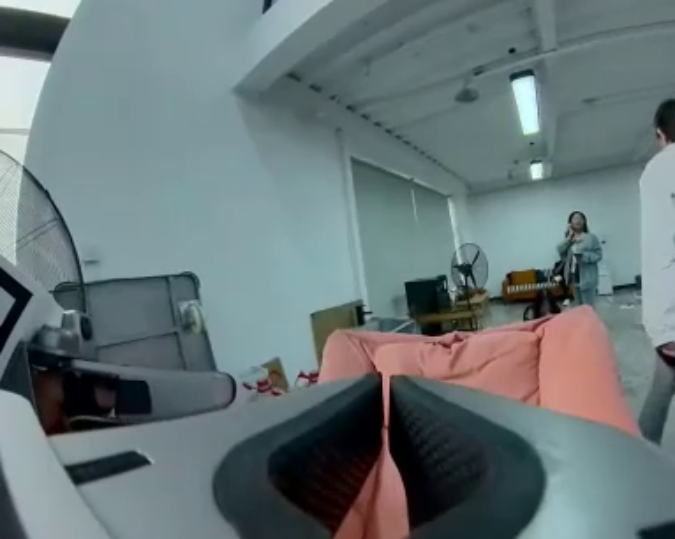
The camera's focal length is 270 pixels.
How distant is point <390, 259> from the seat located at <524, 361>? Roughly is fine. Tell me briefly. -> Estimated: 10 ft.
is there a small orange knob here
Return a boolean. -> false
